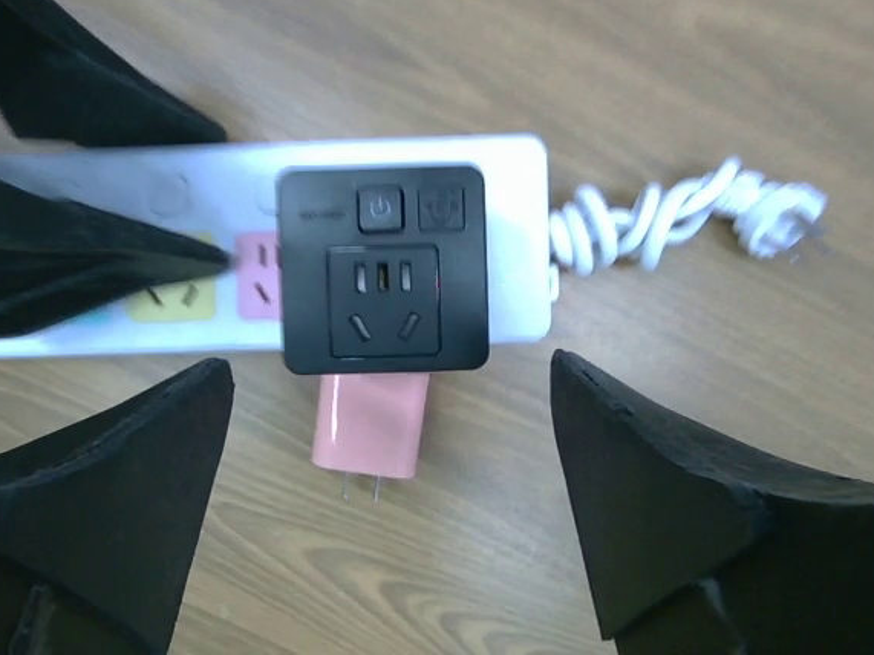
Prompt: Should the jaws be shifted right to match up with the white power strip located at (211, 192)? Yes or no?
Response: no

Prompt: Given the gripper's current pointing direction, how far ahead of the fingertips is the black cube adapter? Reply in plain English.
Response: The axial distance from the jaws to the black cube adapter is 1.3 in.

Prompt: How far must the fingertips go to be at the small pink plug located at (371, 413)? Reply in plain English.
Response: The distance from the fingertips to the small pink plug located at (371, 413) is 3.5 in.

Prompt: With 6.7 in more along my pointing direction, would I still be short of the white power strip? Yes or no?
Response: no

